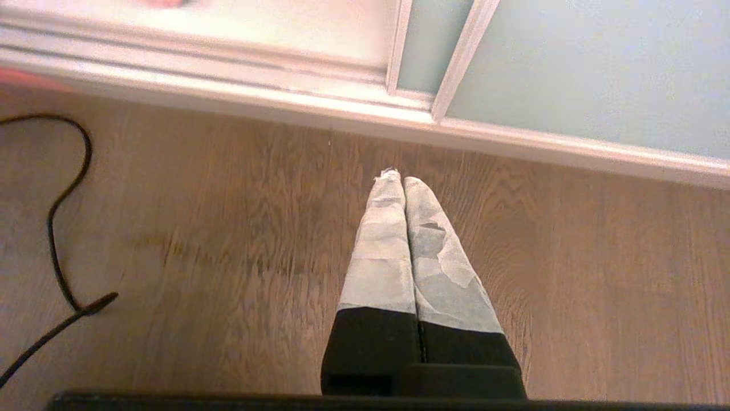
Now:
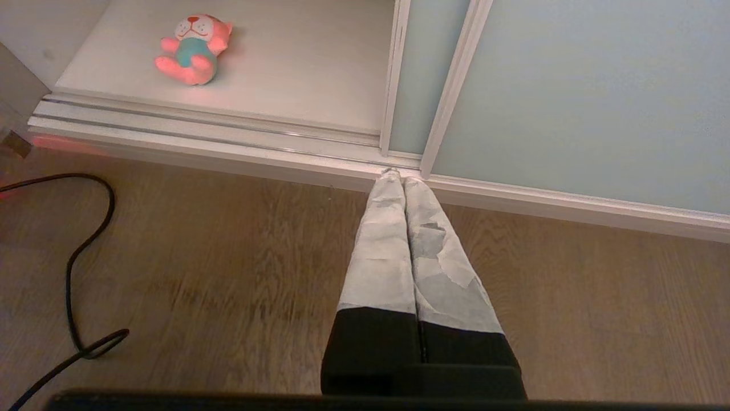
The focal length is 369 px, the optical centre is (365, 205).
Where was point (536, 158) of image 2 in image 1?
[570, 102]
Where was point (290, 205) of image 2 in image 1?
[285, 150]
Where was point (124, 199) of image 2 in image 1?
[101, 144]
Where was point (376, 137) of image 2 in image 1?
[382, 72]
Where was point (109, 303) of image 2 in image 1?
[98, 259]
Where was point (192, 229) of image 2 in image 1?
[179, 177]
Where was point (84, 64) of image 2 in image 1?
out of view
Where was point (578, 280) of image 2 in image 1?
[597, 235]
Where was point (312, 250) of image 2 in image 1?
[311, 202]
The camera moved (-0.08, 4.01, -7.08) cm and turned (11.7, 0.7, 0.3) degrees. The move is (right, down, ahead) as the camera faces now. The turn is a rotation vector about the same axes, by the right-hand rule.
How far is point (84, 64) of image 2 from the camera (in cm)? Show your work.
In image 1: out of view, so can't triangulate
Estimated depth ≈ 78.5 cm
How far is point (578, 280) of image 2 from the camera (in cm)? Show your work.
In image 1: (597, 235)
Lens distortion: small
Corrected for the turn = (597, 235) rotated by (-11.7, -0.7, -0.3) degrees = (600, 311)
Shift in y = 311 - 280 = 31 px
Pixels from centre = 311 - 205 = 106 px
Depth = (focal length * move down - pixels from centre * move ahead) / shift = (369 * 4.01 - 106 * (-7.08)) / 31 = (1479.69 - (-750.48)) / 31 = 2230.17 / 31 = 71.9 cm
